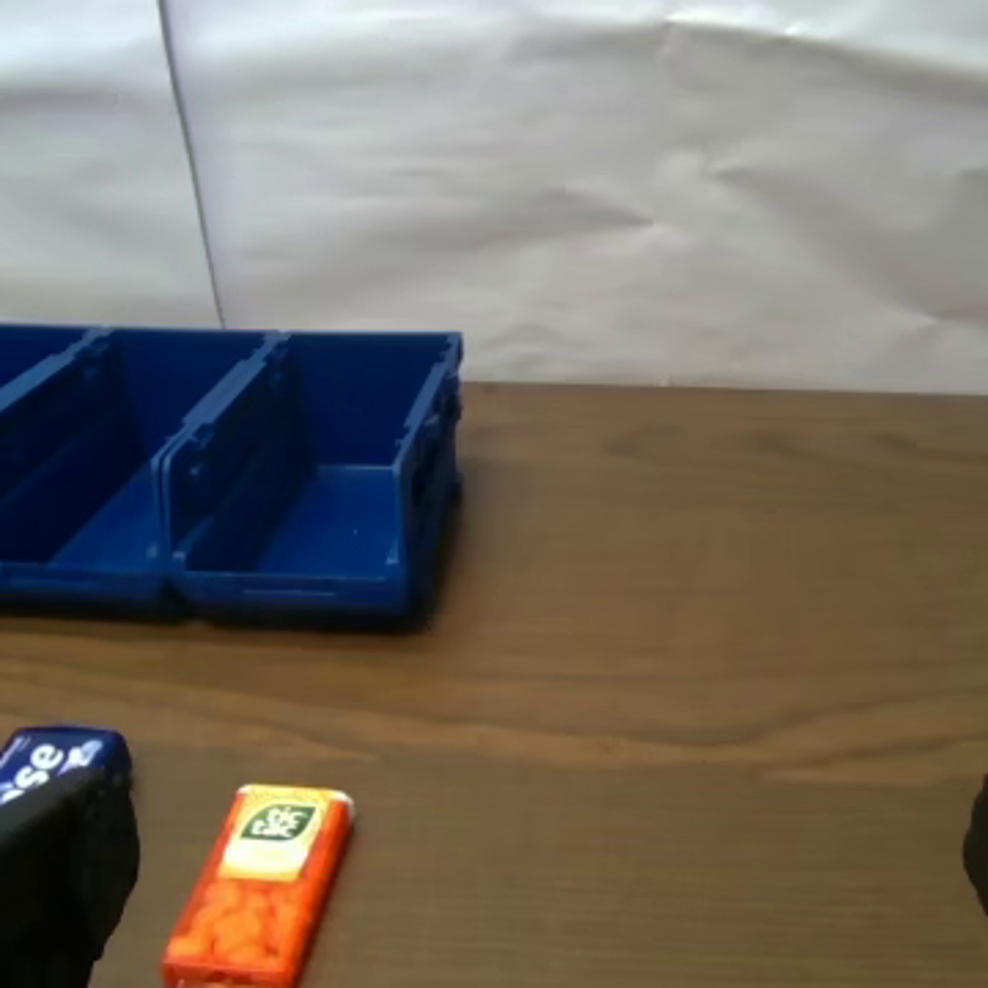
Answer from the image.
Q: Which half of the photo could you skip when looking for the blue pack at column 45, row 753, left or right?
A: right
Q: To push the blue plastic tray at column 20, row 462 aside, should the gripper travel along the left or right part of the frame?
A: left
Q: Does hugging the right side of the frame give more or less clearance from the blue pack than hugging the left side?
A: more
